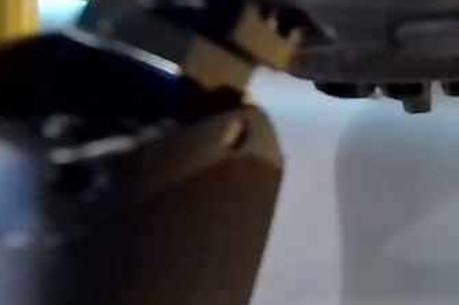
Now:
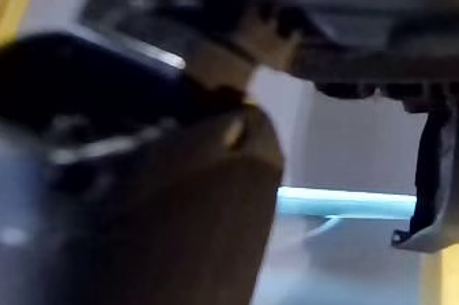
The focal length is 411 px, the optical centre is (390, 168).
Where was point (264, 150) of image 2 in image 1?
on the gripper
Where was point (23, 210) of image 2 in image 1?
on the gripper
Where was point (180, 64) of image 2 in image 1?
moved
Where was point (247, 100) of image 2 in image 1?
on the gripper
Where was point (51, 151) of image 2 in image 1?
on the gripper
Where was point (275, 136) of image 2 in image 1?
on the gripper
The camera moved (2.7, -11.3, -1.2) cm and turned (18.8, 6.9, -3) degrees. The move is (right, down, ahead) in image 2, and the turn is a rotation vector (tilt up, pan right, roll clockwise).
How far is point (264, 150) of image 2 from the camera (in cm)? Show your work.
In image 1: it moves with the camera, so can't triangulate
Depth ≈ 6.0 cm
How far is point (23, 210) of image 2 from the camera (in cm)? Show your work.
In image 1: it moves with the camera, so can't triangulate
Depth ≈ 3.6 cm
